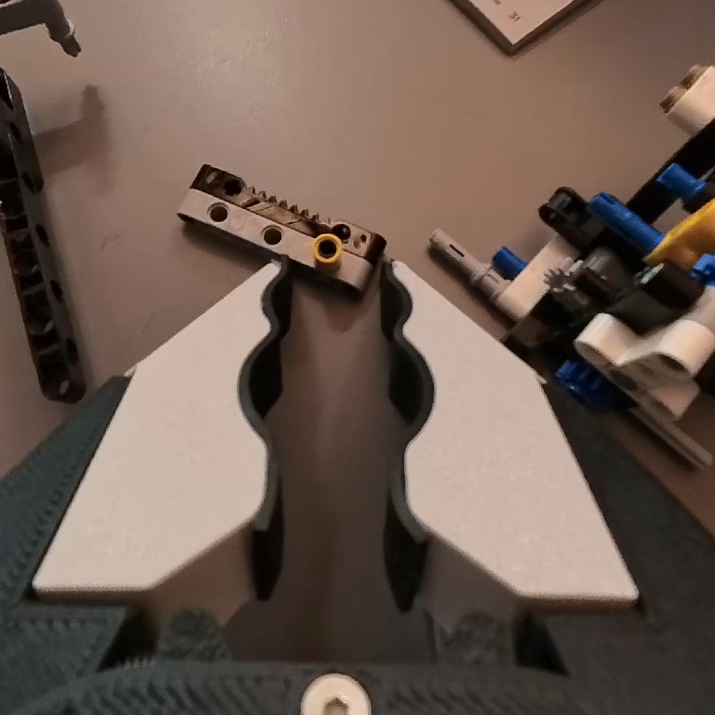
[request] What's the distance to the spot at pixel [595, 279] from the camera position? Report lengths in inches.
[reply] Around 4.6in
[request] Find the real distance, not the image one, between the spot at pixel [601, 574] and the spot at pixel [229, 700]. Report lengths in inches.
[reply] Around 1.7in
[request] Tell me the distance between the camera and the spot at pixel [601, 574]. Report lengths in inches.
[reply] Around 2.7in
